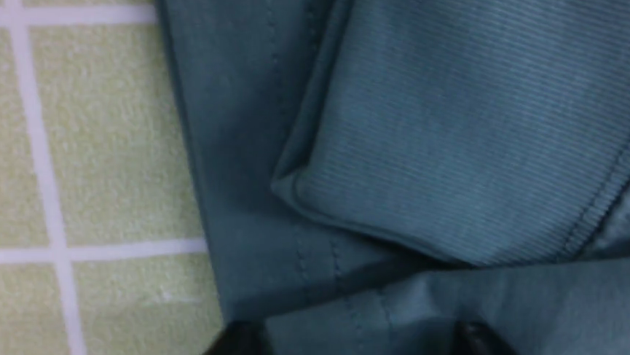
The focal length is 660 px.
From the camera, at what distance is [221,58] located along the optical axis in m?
0.107

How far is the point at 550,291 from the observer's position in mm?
111

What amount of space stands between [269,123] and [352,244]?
0.027m

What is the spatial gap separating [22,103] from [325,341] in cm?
6.3

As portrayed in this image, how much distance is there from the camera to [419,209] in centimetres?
10.8

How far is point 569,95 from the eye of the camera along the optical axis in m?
0.104

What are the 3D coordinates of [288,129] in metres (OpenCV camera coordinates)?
(-0.005, -0.008, 0.112)

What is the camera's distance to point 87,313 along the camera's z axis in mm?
123

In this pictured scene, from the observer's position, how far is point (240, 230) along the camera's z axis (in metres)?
0.114

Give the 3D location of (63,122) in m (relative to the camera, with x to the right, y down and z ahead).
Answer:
(-0.042, -0.009, 0.112)

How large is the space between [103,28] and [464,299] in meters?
0.075

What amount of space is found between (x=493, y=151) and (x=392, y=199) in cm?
1.8

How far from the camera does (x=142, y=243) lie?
0.393ft

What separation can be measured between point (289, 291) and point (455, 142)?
40mm

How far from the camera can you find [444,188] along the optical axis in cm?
10.7

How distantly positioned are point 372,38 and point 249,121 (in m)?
0.025

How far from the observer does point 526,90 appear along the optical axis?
103 mm

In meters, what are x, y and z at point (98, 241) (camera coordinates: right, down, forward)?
(-0.039, 0.012, 0.119)
